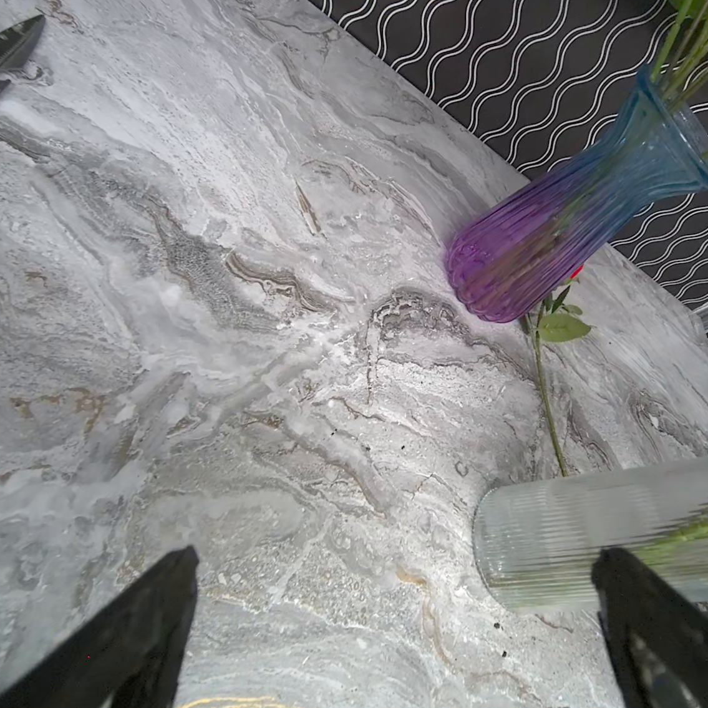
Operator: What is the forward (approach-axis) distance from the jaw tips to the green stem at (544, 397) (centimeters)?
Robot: 31.0 centimeters
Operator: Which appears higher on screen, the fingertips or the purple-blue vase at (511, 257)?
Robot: the purple-blue vase at (511, 257)
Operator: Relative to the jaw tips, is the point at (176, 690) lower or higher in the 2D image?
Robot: lower
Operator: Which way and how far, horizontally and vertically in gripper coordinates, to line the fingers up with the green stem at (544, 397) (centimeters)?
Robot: 16.0 centimeters right, 16.4 centimeters down
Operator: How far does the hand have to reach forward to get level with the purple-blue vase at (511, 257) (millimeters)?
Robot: 308 millimeters
